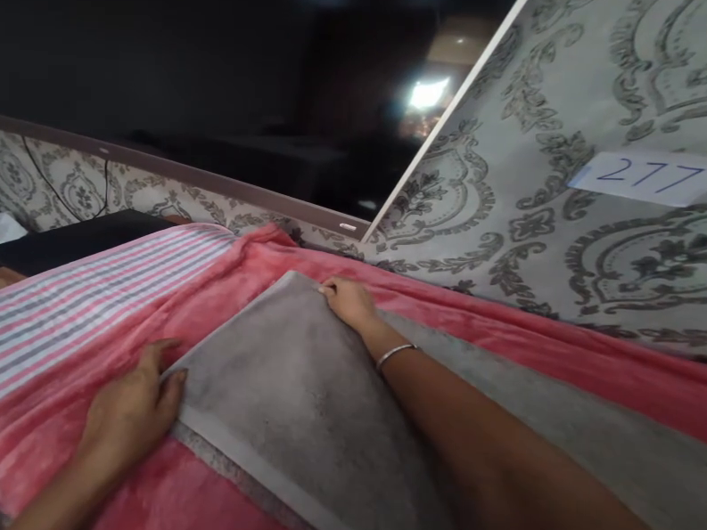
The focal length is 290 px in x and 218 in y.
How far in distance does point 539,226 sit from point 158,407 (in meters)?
0.62

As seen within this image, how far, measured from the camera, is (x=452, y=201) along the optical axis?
0.56 metres

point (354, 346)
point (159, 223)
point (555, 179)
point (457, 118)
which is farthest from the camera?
point (159, 223)

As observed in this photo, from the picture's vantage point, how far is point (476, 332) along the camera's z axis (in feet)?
1.91

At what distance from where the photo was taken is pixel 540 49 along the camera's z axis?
1.377ft

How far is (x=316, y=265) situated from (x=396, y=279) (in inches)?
6.62

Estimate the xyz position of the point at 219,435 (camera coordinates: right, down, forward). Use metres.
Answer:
(-0.122, 0.207, 0.253)

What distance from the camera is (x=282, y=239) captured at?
56.8cm

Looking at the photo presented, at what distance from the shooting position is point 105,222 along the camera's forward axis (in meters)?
0.53

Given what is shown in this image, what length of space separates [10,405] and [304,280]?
0.41 meters

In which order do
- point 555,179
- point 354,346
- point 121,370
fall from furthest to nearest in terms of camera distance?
1. point 555,179
2. point 354,346
3. point 121,370

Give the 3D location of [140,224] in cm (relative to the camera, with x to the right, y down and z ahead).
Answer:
(-50.9, -12.9, 57.4)

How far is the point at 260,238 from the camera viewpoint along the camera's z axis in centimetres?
51.9

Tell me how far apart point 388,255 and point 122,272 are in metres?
0.51

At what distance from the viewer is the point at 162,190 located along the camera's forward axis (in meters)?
0.62

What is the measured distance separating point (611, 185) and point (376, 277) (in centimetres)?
35.4

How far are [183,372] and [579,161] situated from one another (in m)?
0.62

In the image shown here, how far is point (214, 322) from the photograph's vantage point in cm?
36.1

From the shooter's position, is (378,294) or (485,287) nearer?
(378,294)

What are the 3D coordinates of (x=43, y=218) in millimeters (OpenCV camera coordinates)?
(-1145, -225, 767)

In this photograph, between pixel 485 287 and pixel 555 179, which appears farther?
pixel 485 287

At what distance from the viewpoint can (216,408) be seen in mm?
268

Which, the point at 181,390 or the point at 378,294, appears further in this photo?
the point at 378,294
